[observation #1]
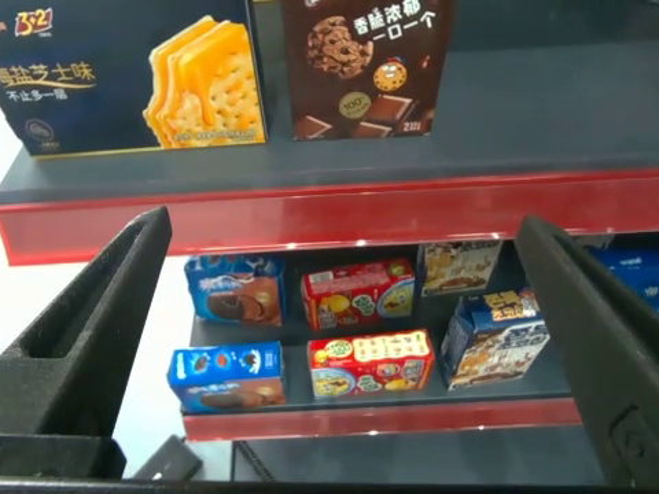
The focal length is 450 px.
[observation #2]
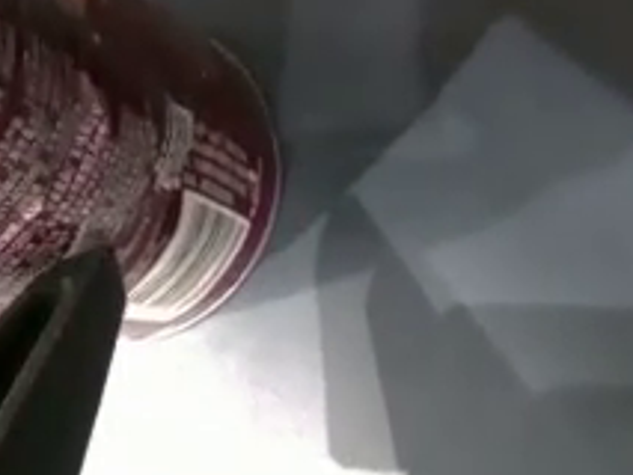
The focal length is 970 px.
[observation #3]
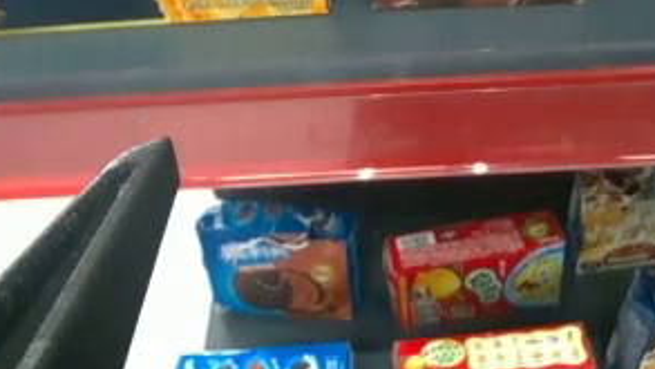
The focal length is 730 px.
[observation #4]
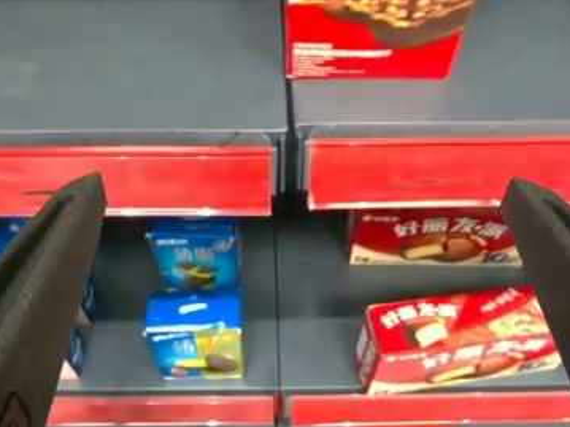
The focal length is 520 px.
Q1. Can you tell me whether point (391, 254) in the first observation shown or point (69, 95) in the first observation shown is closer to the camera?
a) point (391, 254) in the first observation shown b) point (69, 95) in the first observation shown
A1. b

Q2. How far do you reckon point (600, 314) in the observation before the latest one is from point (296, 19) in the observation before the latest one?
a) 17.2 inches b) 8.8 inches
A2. a

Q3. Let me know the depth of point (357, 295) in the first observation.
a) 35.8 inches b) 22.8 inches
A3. b

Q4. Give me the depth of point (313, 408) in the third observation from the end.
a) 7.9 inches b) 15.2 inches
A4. a

